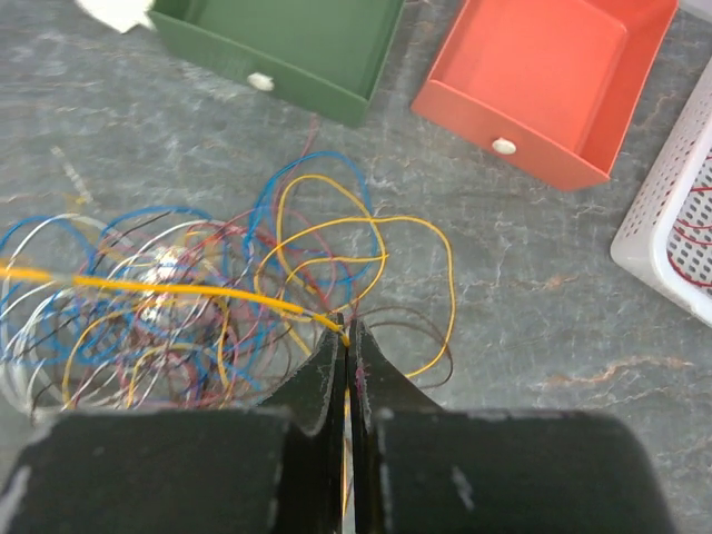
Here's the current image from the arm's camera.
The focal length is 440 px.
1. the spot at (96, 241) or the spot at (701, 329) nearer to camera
The spot at (96, 241).
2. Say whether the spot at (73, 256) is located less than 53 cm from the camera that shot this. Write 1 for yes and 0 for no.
1
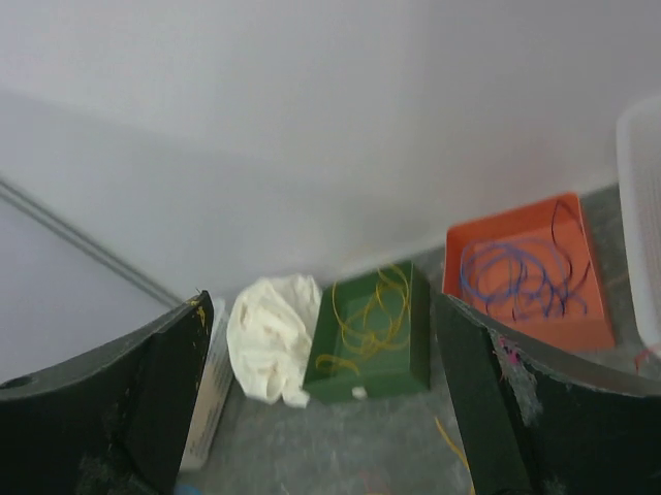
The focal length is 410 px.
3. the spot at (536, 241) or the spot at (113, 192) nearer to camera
The spot at (536, 241).
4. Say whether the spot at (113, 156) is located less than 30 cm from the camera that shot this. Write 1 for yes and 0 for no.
0
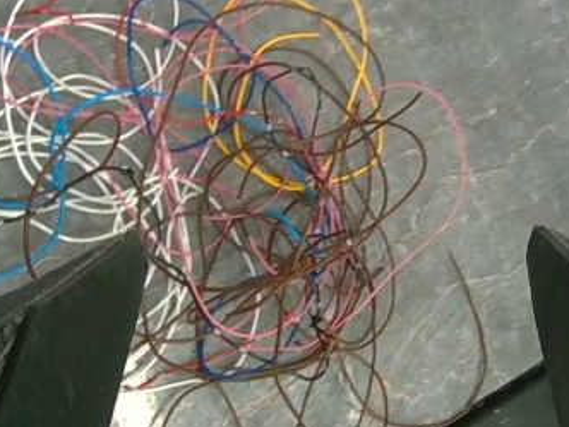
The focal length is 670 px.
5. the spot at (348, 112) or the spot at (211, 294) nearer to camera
The spot at (211, 294).
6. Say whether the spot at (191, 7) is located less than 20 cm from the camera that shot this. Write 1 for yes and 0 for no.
0
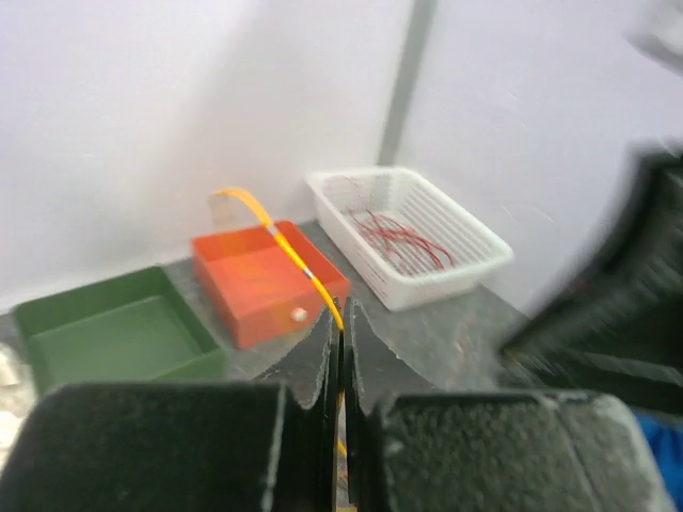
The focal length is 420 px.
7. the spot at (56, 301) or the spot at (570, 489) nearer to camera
The spot at (570, 489).
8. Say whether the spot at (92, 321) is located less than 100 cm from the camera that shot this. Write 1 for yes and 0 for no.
1
